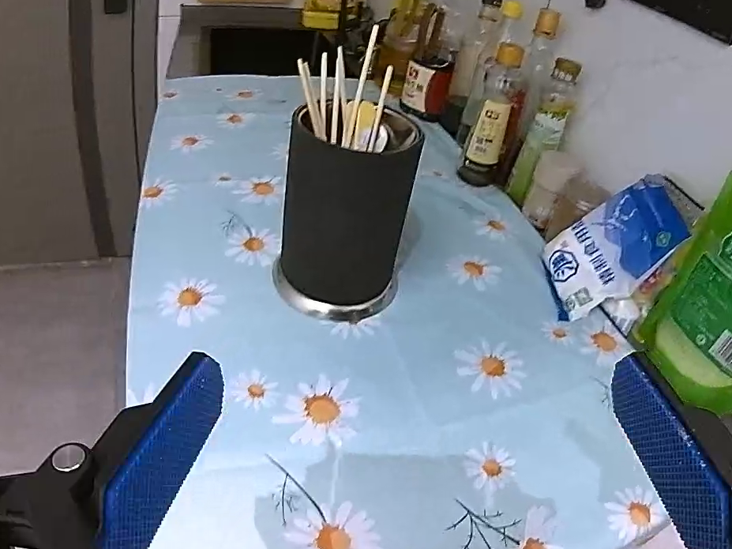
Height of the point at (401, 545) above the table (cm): 0.0
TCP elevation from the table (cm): 21.8
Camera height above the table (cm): 31.8
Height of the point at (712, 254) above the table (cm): 12.9
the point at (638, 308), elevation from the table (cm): 2.7
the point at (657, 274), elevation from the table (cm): 7.3
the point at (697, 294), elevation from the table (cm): 9.1
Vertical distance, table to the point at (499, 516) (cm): 0.0
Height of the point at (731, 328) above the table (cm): 9.0
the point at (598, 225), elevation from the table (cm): 7.6
